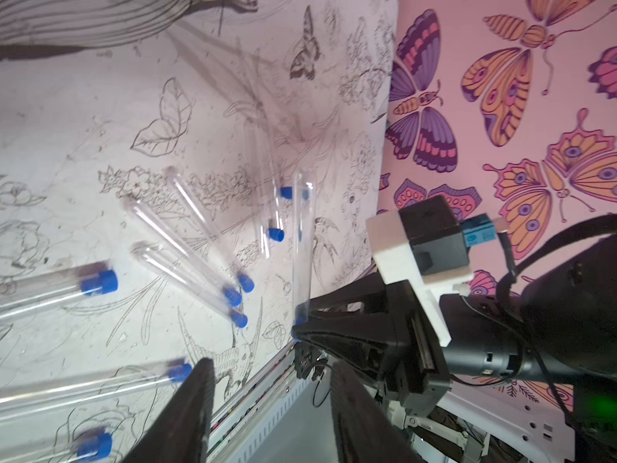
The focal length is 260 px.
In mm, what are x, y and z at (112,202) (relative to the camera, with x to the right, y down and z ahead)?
(-146, -20, 175)

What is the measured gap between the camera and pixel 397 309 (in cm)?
20.6

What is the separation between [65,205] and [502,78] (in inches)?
28.30

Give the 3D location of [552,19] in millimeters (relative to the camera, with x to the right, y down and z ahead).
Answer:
(418, -346, 506)

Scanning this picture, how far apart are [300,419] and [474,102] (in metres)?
0.70

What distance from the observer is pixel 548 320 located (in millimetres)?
177

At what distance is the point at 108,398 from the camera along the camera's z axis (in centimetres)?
19.7

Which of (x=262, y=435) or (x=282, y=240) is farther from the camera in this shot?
(x=262, y=435)

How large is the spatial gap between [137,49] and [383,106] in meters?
0.55

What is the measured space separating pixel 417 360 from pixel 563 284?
9.1 cm

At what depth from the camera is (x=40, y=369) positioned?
0.507 feet

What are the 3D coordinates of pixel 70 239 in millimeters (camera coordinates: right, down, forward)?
(-162, 5, 157)

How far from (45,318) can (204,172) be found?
158mm

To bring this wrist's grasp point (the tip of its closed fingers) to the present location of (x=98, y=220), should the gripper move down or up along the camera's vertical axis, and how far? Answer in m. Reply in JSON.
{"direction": "up", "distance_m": 0.057}

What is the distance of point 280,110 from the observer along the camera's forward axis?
31.7cm

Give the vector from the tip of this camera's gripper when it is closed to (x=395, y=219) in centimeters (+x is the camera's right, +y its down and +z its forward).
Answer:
(6.3, -5.6, 6.9)

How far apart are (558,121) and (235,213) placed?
0.61 meters

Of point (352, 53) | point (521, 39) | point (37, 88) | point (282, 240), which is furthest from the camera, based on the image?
point (521, 39)

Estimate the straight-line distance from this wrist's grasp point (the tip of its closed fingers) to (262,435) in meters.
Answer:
0.41

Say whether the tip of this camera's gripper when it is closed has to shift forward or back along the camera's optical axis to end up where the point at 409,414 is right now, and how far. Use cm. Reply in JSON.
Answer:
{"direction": "forward", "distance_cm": 11.1}

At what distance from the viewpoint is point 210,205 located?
25.1 centimetres

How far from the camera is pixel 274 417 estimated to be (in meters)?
0.43

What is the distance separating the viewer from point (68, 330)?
16.5cm

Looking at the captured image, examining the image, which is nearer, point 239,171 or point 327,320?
point 327,320

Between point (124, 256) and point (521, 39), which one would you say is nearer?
point (124, 256)

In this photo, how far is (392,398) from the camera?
0.692 feet

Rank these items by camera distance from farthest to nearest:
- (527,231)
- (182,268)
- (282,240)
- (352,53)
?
(527,231) → (352,53) → (282,240) → (182,268)
